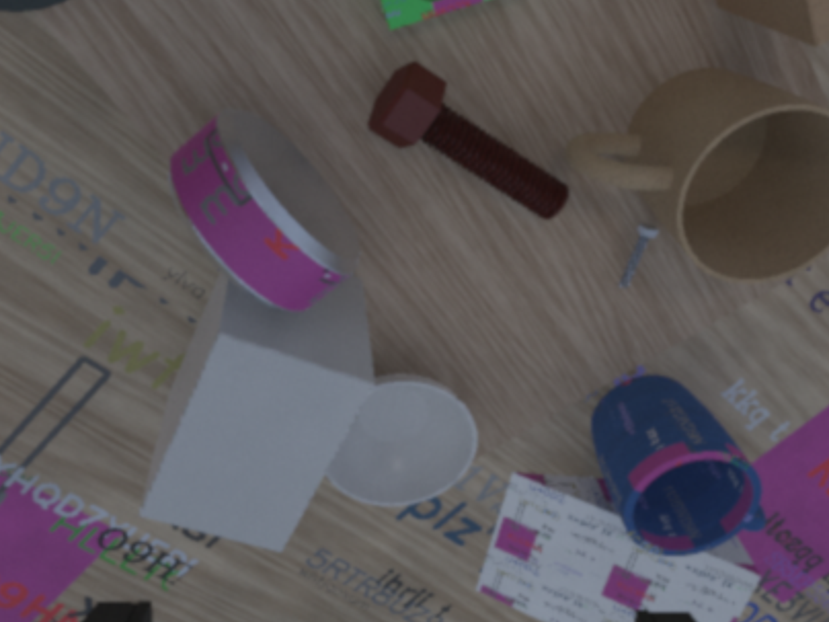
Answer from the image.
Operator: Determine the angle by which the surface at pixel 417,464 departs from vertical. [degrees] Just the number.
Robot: 45
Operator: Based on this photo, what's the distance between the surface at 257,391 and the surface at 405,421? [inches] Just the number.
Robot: 5.6
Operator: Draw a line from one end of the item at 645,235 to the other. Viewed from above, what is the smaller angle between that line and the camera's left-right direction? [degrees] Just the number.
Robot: 75
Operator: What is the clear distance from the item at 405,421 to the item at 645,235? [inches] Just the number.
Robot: 3.9
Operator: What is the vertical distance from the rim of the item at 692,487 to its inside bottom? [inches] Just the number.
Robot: 2.4
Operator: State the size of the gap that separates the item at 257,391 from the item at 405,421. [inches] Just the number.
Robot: 0.4
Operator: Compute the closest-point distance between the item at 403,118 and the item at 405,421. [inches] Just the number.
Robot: 3.9
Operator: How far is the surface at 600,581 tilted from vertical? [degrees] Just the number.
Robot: 62
